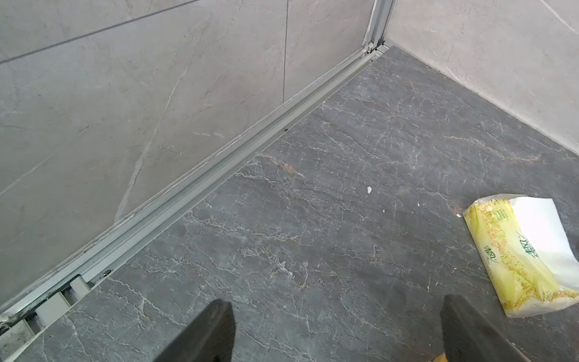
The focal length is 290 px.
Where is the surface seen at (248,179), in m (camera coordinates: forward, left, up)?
(0.402, 0.050, 0.004)

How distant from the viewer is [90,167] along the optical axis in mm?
340

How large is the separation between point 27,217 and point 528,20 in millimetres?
706

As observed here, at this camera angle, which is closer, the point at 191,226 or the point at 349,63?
the point at 191,226

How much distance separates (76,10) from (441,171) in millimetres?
445

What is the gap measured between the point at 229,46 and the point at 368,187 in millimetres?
252

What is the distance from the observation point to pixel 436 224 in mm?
372

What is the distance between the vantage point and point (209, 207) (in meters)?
0.380

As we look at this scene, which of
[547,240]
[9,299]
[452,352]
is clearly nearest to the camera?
[452,352]

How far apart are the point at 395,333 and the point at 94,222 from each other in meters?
0.360

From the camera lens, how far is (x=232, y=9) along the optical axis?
1.121 feet

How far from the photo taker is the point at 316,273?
342mm

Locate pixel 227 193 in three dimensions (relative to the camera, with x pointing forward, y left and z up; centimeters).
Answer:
(39.0, 7.4, -1.2)

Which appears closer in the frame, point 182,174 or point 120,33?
point 120,33

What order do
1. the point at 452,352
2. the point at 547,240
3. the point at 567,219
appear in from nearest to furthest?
the point at 452,352 < the point at 547,240 < the point at 567,219

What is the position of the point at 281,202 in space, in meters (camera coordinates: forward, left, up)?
(0.385, 0.007, -0.024)

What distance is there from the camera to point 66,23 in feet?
0.811

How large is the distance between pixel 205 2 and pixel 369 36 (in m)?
0.418

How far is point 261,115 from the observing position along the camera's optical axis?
506 millimetres

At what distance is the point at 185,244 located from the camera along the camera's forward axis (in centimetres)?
35.8

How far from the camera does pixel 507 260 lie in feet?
1.015

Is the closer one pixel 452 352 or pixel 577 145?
pixel 452 352

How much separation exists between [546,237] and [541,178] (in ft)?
0.478
